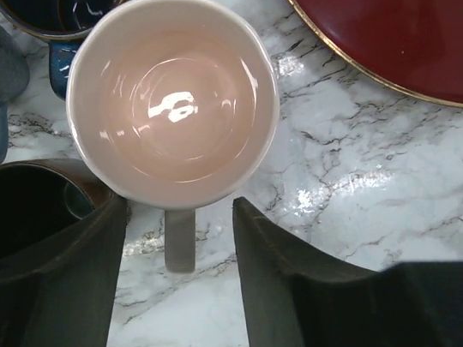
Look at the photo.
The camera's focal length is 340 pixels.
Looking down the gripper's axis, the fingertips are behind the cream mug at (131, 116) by five centimetres.
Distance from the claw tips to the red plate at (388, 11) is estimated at eighteen centimetres.
